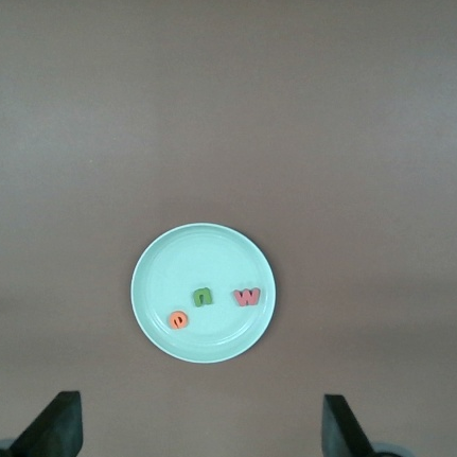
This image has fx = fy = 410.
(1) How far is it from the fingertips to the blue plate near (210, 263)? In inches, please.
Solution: 16
